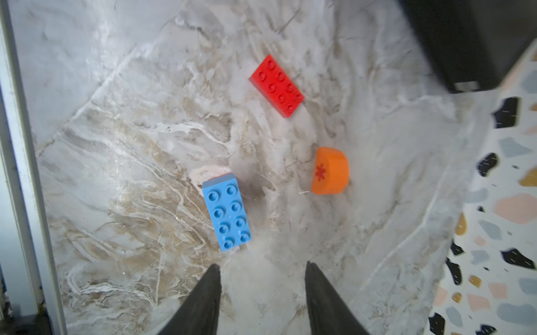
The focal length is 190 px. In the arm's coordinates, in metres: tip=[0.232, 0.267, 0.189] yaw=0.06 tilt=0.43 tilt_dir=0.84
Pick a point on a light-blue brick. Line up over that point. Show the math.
Light-blue brick: pixel (221, 189)
Where the gripper would land: (236, 208)
Error right in the picture: about -0.014 m
Error up in the picture: about 0.018 m
Picture right, in the arm's axes = (cos(yaw), sin(yaw)) = (cos(0.06), sin(0.06)) = (0.998, 0.060)
Picture up, in the arm's axes = (-sin(yaw), cos(yaw)) = (-0.060, 0.998)
Move = error right * picture right + error up * picture up = -0.014 * (0.998, 0.060) + 0.018 * (-0.060, 0.998) = (-0.015, 0.017) m
Goal = tip + move = (0.232, 0.267) + (-0.015, 0.017) = (0.217, 0.284) m
Distance to move = sqrt((-0.015)^2 + 0.017^2) = 0.023 m
Lined up already (within 0.02 m)? 0.023 >= 0.02, so no
